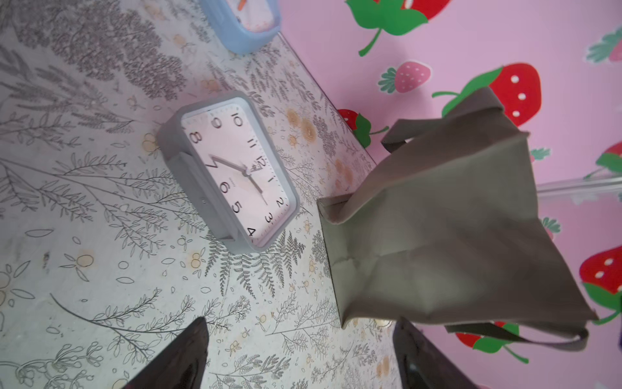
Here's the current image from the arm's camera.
Q: Does moving the gripper forward 9.1 inches result in the fingertips stopping short of the bag @ (441, 250)? Return JSON.
A: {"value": false}
Q: Hey, can you tell whether the gripper is left or right of the alarm clock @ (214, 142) in this picture? Return JSON.
A: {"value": "right"}
Q: From the bag @ (441, 250), which vertical direction in the image leads to the alarm clock? Say up or down. Return JSON.
A: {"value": "up"}
Q: With the bag @ (441, 250) as the goal, is the required motion of the alarm clock to the left or to the right in the image? Return JSON.
A: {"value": "right"}
Q: If the gripper were moved 8.5 inches forward, would its fingertips pass beyond the alarm clock? Return JSON.
A: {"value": true}
